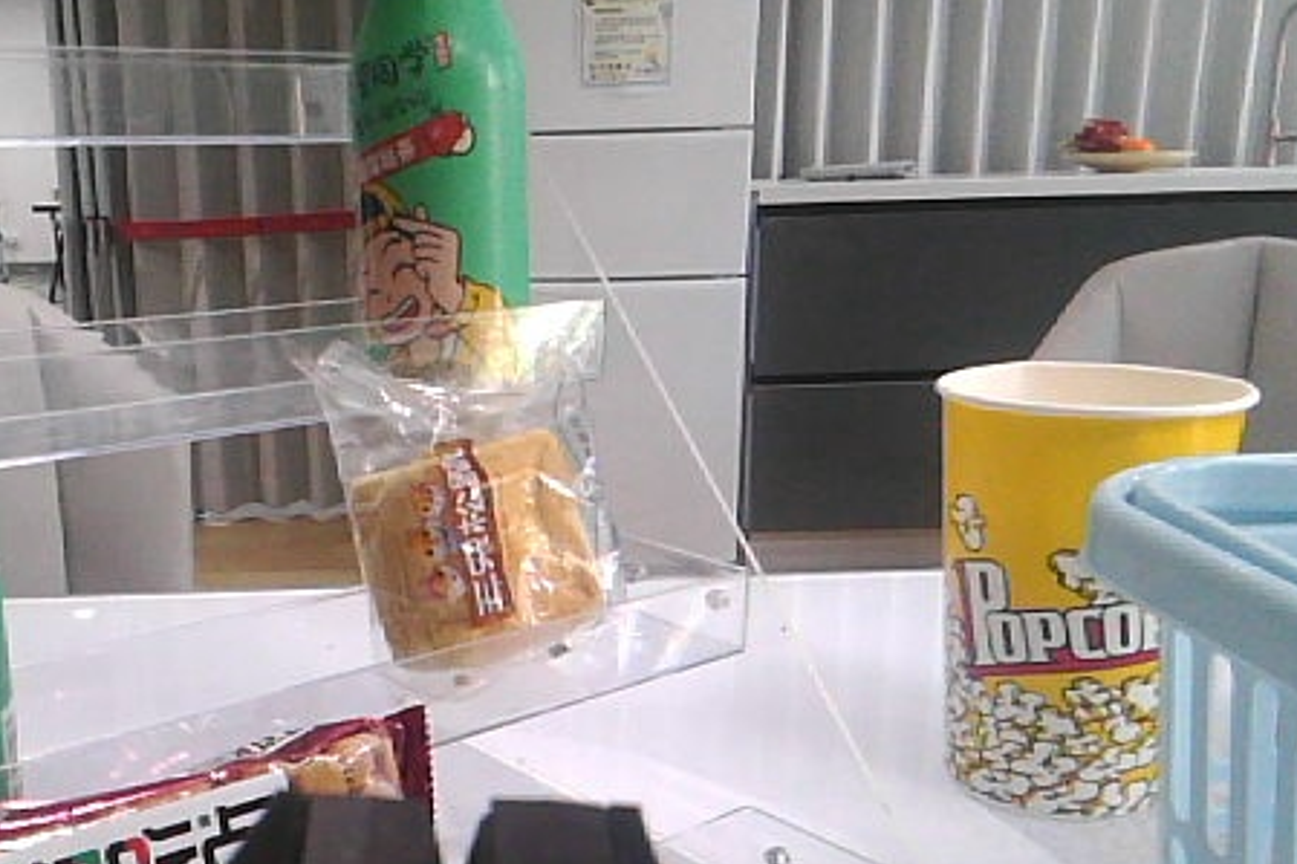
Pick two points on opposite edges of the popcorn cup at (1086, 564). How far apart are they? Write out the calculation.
Real span ~ 19.7 cm
Endpoints: (1071, 812), (1099, 365)
Span in the image = sqrt((1099 - 1071)**2 + (812 - 365)**2) = 448 px
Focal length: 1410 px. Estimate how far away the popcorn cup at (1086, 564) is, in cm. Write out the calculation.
Depth = focal length * real span / span in the image = 1410 * 19.7 / 448 = 62.0 cm
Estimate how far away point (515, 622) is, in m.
0.478
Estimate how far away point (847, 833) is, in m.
0.596
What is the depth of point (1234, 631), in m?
0.302
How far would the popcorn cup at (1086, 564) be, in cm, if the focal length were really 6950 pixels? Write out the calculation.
Depth = focal length * real span / span in the image = 6950 * 19.7 / 448 = 305.6 cm
